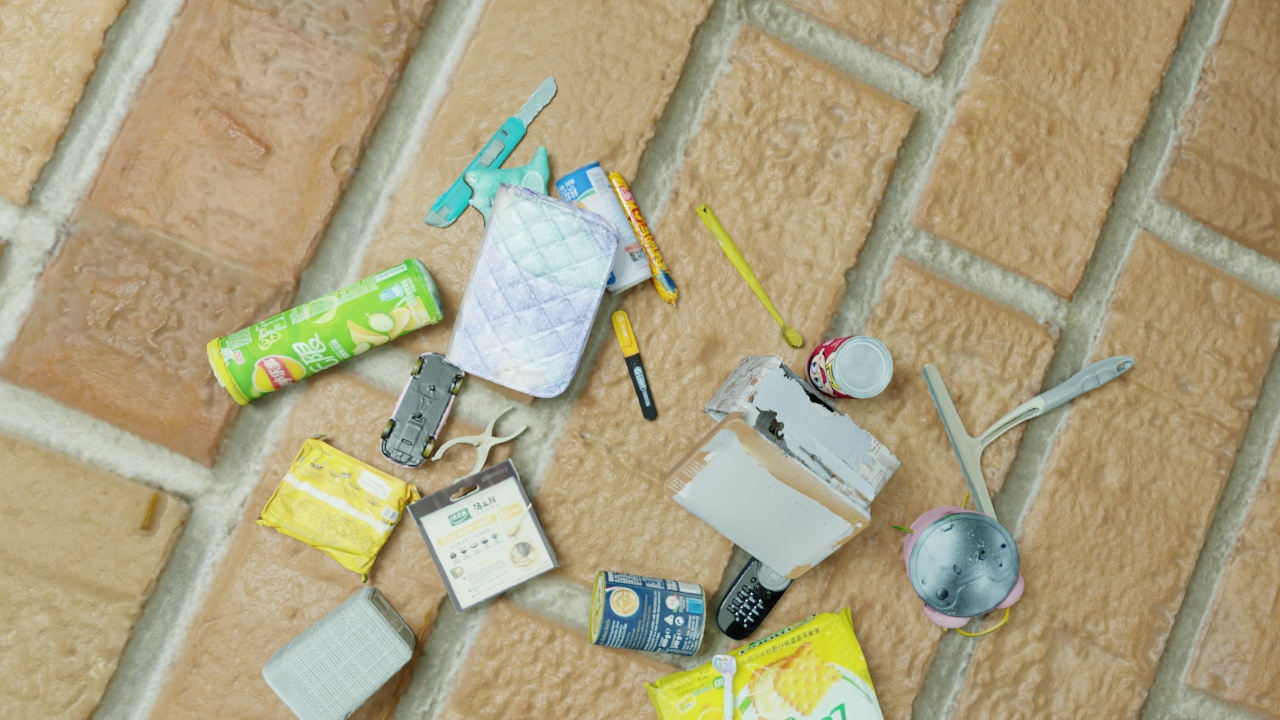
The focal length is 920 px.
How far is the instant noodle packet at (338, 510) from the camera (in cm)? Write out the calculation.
Edges: (282, 476), (390, 536)
Real size across the line of sight ≈ 12.4 cm
Size in pixels = sqrt((390 - 282)^2 + (536 - 476)^2) = 124 px
Depth = focal length * real size / size in pixels = 920 * 12.4 / 124 = 92.0 cm
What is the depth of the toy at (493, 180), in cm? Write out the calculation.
Edges: (468, 201), (550, 173)
Real size across the line of sight ≈ 9.0 cm
Size in pixels = sqrt((550 - 468)^2 + (201 - 173)^2) = 87 px
Depth = focal length * real size / size in pixels = 920 * 9.0 / 87 = 95.2 cm
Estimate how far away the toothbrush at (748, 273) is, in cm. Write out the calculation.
Edges: (698, 206), (800, 347)
Real size across the line of sight ≈ 19.1 cm
Size in pixels = sqrt((800 - 698)^2 + (347 - 206)^2) = 174 px
Depth = focal length * real size / size in pixels = 920 * 19.1 / 174 = 101.0 cm
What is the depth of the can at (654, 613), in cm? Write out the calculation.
Edges: (590, 607), (704, 621)
Real size across the line of sight ≈ 11.9 cm
Size in pixels = sqrt((704 - 590)^2 + (621 - 607)^2) = 115 px
Depth = focal length * real size / size in pixels = 920 * 11.9 / 115 = 95.2 cm
